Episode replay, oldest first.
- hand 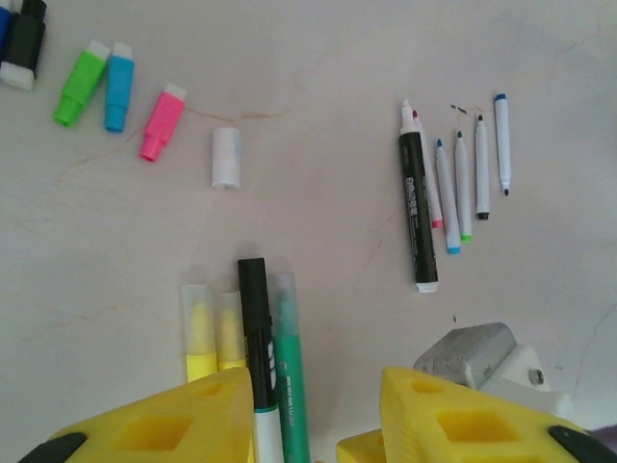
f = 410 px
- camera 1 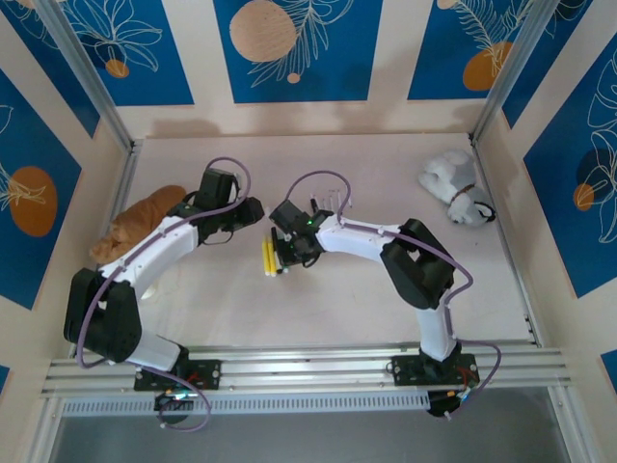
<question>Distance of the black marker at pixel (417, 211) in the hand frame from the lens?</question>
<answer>Depth: 28.8 cm.</answer>
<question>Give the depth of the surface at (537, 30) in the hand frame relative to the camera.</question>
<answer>Estimated at 40.0 cm.</answer>
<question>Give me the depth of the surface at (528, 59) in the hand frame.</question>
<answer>38.9 cm.</answer>
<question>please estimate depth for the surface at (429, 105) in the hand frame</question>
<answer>The camera is 31.6 cm from the surface at (429, 105) in the hand frame.</answer>
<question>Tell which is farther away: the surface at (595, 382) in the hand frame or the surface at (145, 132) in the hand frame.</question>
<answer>The surface at (595, 382) in the hand frame is farther.</answer>
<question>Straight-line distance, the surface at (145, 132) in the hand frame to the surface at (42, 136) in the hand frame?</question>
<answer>~4.5 cm</answer>
